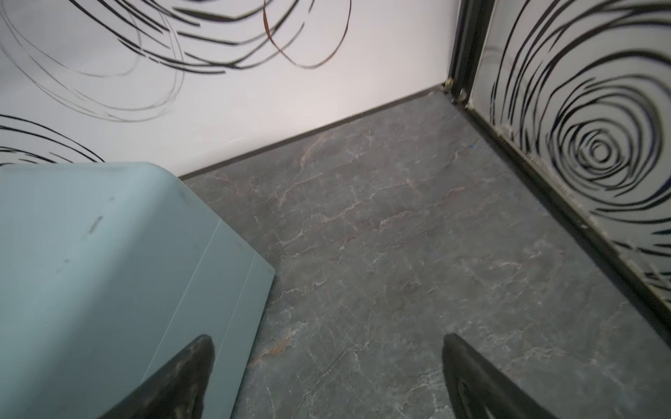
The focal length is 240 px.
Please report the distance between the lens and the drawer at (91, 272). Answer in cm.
~10.6 cm
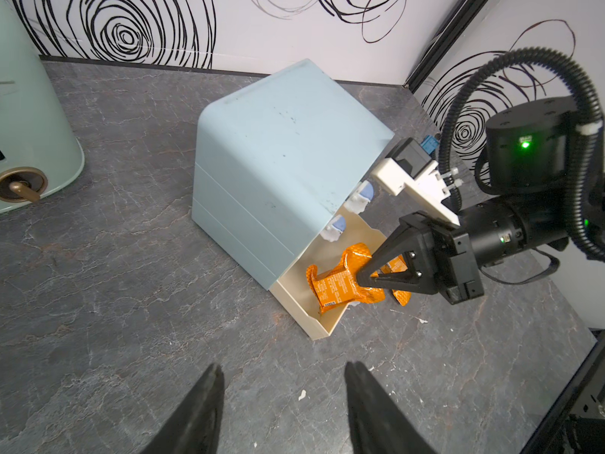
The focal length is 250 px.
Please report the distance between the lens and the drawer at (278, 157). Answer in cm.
~20.3 cm
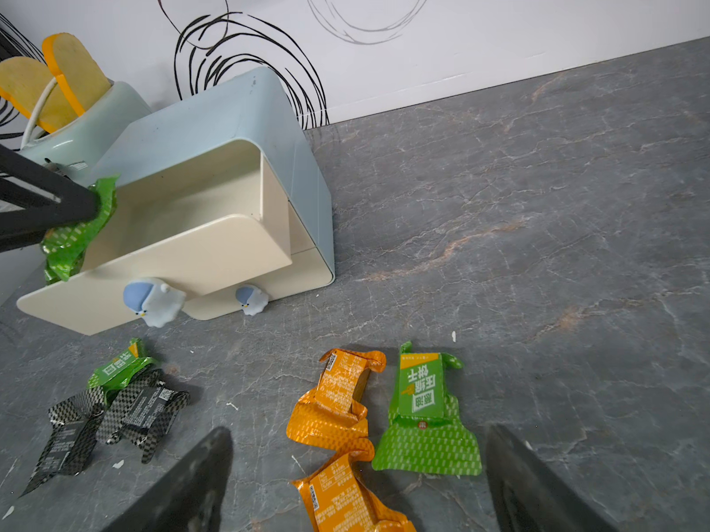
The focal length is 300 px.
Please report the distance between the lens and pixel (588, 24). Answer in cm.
~41.1 cm
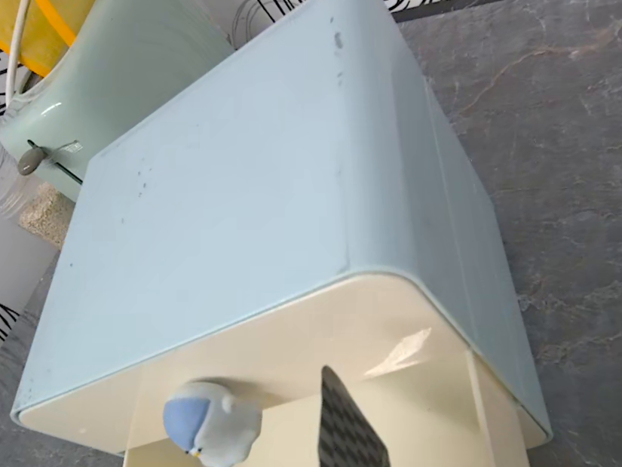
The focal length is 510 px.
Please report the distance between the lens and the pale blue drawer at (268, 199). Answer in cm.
~15.7 cm
